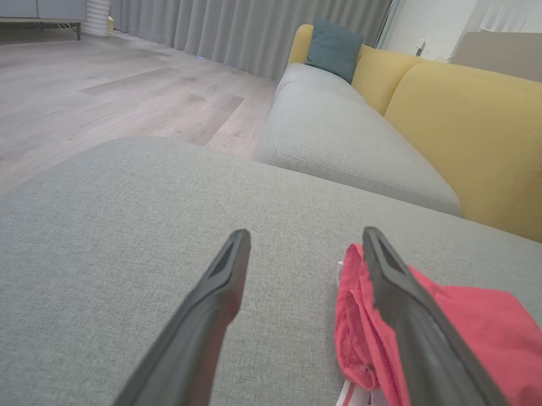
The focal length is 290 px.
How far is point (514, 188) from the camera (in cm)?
68.9
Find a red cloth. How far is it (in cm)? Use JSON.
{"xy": [490, 318], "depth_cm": 24.4}
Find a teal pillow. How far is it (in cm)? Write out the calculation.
Location: (337, 42)
Edges: (311, 41), (356, 58)
Size in pixels = sqrt((356 - 311)**2 + (58 - 41)**2) = 48 px
Real size ~ 43.2 cm
Distance = focal length * real size / size in pixels = 290 * 43.2 / 48 = 261.0 cm
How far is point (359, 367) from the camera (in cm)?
19.9
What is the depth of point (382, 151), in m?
0.804
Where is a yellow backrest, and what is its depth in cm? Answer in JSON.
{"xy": [539, 151], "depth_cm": 64.3}
